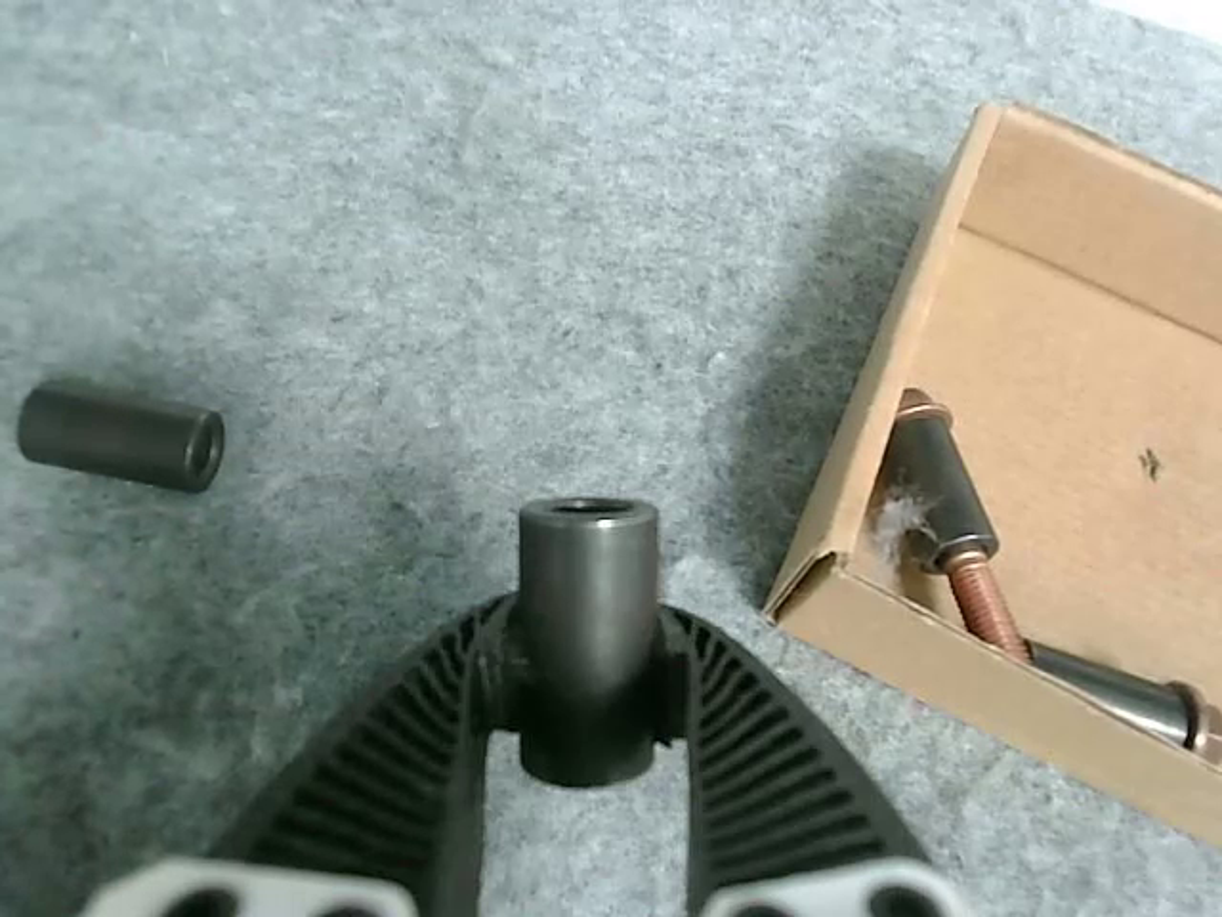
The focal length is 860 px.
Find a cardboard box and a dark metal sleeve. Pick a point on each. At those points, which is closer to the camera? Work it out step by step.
Cardboard box: at (1054, 310), depth: about 25.0 cm
Dark metal sleeve: at (79, 425), depth: about 16.8 cm
Compare the depths: 16.8 < 25.0
Closer: dark metal sleeve
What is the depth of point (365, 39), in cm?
25.8
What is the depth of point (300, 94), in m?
0.242
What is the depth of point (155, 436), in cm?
17.0
